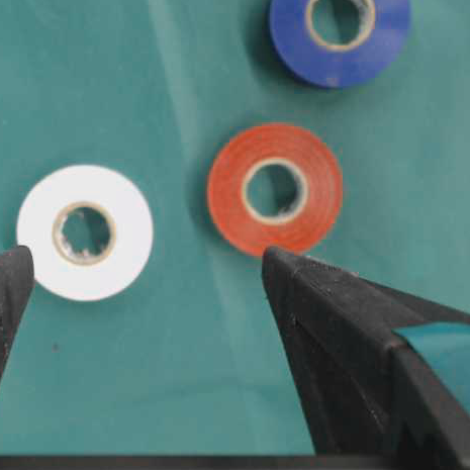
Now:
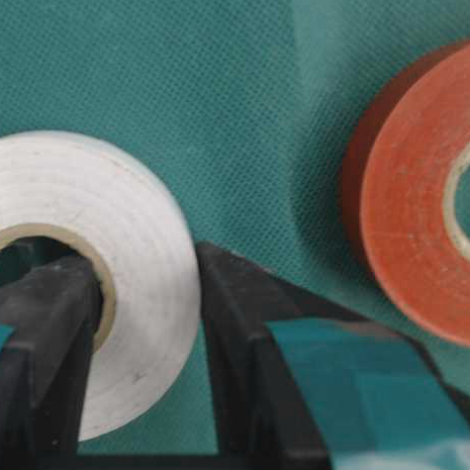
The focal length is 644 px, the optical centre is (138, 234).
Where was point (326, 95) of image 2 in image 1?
[196, 155]
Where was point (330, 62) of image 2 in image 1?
[195, 141]
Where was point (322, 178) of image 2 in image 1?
[198, 191]
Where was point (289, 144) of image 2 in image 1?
[182, 177]
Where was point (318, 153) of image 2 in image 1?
[195, 180]
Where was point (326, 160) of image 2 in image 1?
[199, 183]
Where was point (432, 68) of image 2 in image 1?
[230, 142]
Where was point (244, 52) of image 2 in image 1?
[159, 139]
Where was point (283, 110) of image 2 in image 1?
[178, 163]
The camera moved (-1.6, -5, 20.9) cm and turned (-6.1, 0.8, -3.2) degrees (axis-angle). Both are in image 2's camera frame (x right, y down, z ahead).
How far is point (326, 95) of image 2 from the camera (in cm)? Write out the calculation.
Same point in image 1: (196, 155)
Lens distortion: small
Corrected for the turn = (196, 155) rotated by (6.1, -0.8, 3.2) degrees = (194, 88)
Shift in x = 194 - 326 = -132 px
Pixels from centre = 194 - 138 = 56 px
Depth = (focal length × move right - pixels from centre × move ahead) / shift = (644 × (-1.6) - 56 × 20.9) / (-132) = (-1030.4 - 1170.4) / (-132) = -2200.8 / (-132) = 16.7 cm
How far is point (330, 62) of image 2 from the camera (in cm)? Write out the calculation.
Same point in image 1: (195, 141)
Lens distortion: small
Corrected for the turn = (195, 141) rotated by (6.1, -0.8, 3.2) degrees = (194, 73)
Shift in x = 194 - 330 = -136 px
Pixels from centre = 194 - 138 = 56 px
Depth = (focal length × move right - pixels from centre × move ahead) / shift = (644 × (-1.6) - 56 × 20.9) / (-136) = (-1030.4 - 1170.4) / (-136) = -2200.8 / (-136) = 16.2 cm
